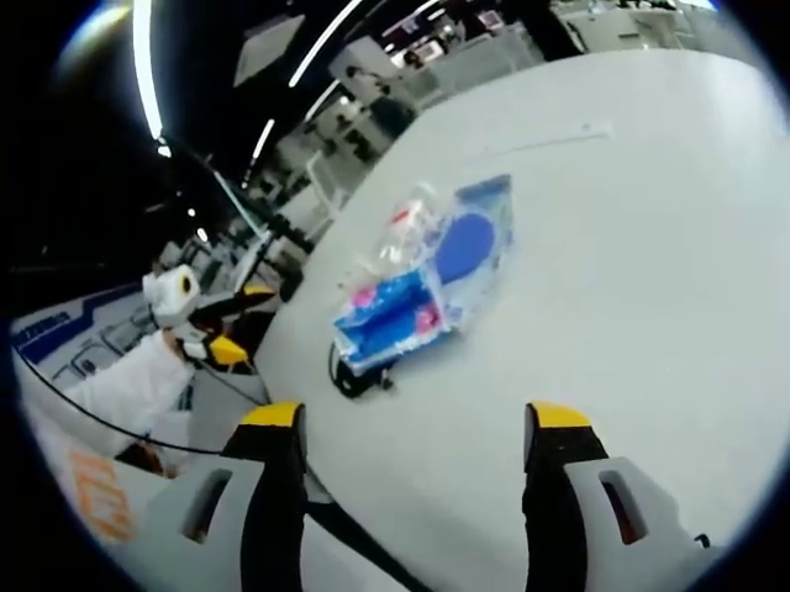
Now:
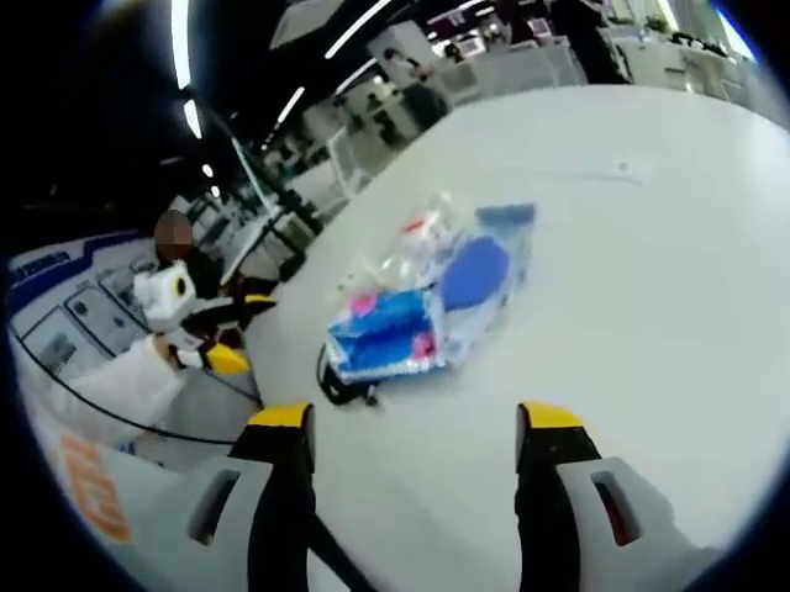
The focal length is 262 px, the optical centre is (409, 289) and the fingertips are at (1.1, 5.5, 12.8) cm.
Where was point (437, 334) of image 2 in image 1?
[439, 302]
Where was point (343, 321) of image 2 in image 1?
[347, 313]
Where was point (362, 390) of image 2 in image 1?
[375, 377]
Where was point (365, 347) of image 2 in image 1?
[372, 332]
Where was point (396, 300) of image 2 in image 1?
[395, 282]
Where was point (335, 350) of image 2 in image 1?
[343, 343]
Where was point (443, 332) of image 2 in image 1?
[444, 301]
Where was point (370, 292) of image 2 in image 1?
[369, 285]
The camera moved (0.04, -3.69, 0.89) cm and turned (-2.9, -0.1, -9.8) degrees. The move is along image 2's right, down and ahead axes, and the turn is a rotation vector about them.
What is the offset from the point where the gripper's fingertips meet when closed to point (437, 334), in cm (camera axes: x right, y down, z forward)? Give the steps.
Match in image 1: (439, 302)
Lens distortion: small
With the camera's turn undone = (439, 302) rotated by (2.9, 0.1, 9.8) degrees = (438, 294)
Parallax in y = 294 - 334 = -40 px
Pixels from centre = 294 - 289 = 5 px
Depth = (focal length × move down - pixels from centre × move ahead) / parallax = (262 × (-3.69) - 5 × 0.89) / (-40) = (-966.78 - 4.45) / (-40) = -971.23 / (-40) = 24.3 cm
Right of the camera = (x - centre x) × depth / focal length = (437 - 409) × 24.3 / 262 = 2.6 cm
Down from the camera = (y - centre y) × depth / focal length = (334 - 289) × 24.3 / 262 = 4.2 cm
From the fingertips = (right, down, depth) - fingertips = (2.6, 4.2, 24.3) - (1.1, 5.5, 12.8) = (1.5, -1.3, 11.5) cm
Is that point where the fingertips would close? no
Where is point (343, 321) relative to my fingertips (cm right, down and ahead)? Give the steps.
Match in image 1: (347, 313)
Lens distortion: small
With the camera's turn undone = (347, 313) rotated by (2.9, 0.1, 9.8) degrees = (346, 289)
Parallax in y = 289 - 321 = -32 px
Pixels from centre = 289 - 289 = 0 px
Depth = (focal length × move down - pixels from centre × move ahead) / parallax = (262 × (-3.69) - 0 × 0.89) / (-32) = (-966.78 - 0) / (-32) = -966.78 / (-32) = 30.2 cm
Right of the camera ≈ -7.8 cm
Down from the camera ≈ 3.8 cm
From the fingertips = (right, down, depth) - fingertips = (-7.8, 3.8, 30.2) - (1.1, 5.5, 12.8) = (-8.9, -1.7, 17.4) cm
Is that point where the fingertips would close? no
